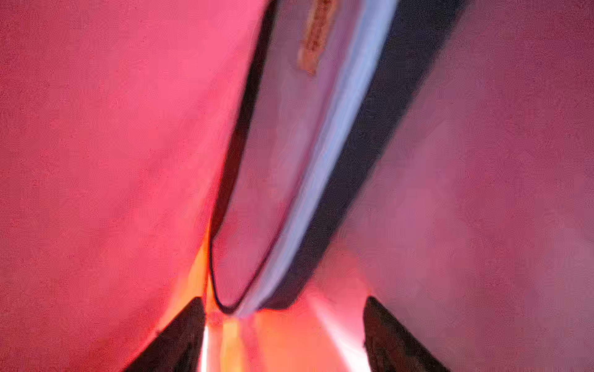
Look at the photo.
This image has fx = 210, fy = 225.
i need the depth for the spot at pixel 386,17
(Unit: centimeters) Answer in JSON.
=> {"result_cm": 6.0}
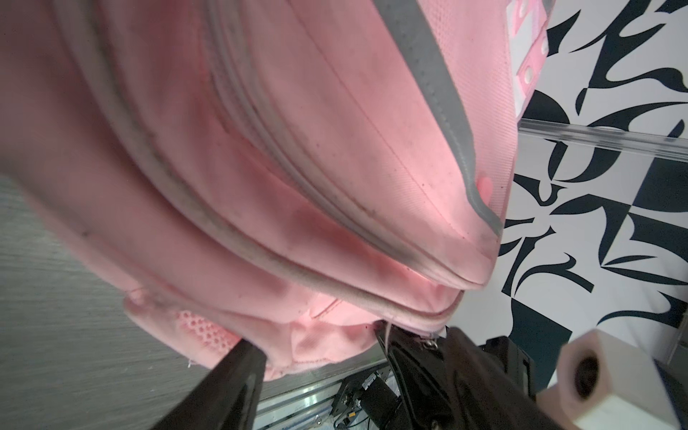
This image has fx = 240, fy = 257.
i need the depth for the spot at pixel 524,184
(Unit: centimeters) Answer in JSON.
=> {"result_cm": 73.0}
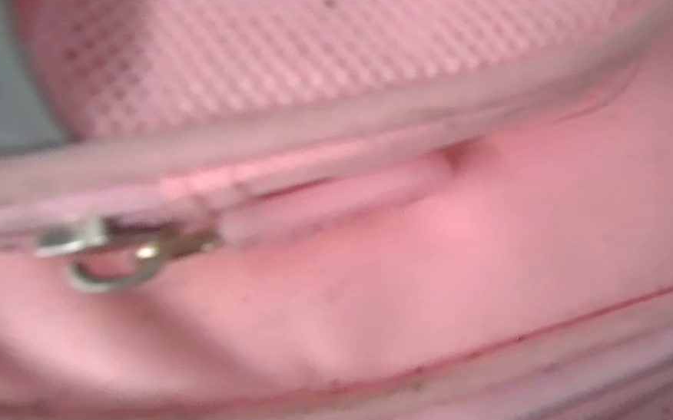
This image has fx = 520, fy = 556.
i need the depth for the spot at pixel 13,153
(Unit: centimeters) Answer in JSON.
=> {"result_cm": 5.7}
